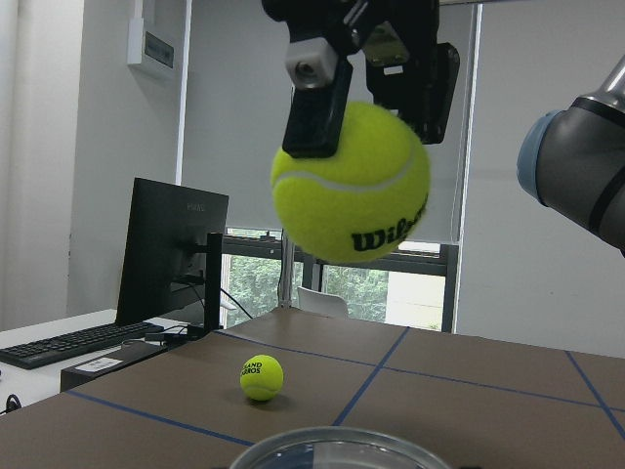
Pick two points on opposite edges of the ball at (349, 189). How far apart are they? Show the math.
Physical size ≈ 6.8 cm
Opposite edges: (286, 233), (421, 142)
Apparent size = √((421 − 286)² + (233 − 142)²) = 163 px
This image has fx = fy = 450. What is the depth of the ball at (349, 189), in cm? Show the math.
Depth = focal length × physical size / apparent size = 450 × 6.8 / 163 = 18.8 cm
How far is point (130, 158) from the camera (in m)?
2.428
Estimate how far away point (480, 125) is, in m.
2.277
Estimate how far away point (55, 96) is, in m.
2.123
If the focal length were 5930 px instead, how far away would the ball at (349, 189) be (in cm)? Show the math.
Depth = focal length × physical size / apparent size = 5930 × 6.8 / 163 = 247.4 cm
